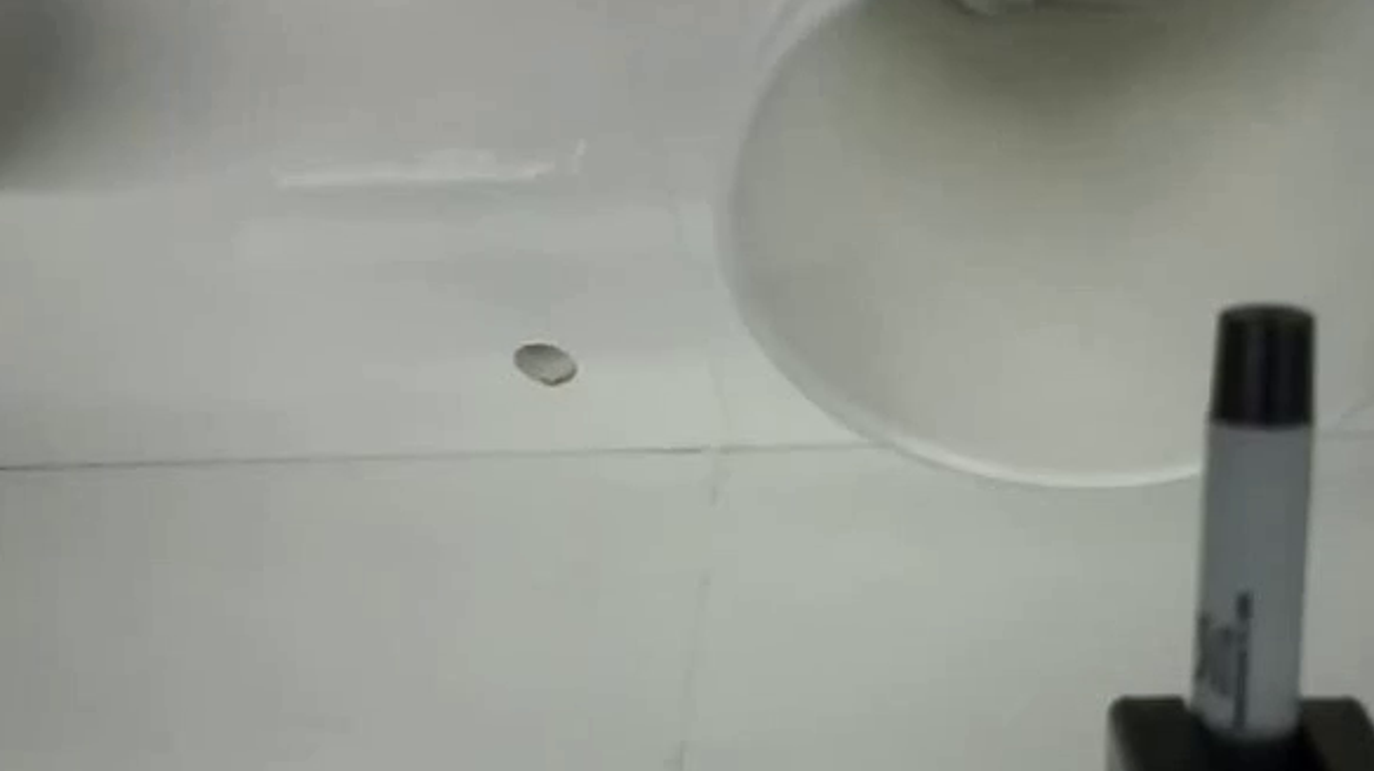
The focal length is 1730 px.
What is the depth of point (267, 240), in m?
0.38
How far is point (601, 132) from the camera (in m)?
0.35
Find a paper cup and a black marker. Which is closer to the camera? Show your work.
Paper cup: pixel (1106, 205), depth ≈ 25.0 cm
Black marker: pixel (1255, 546), depth ≈ 15.1 cm
Depths: 15.1 < 25.0
Closer to the camera: black marker
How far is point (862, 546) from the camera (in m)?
0.41
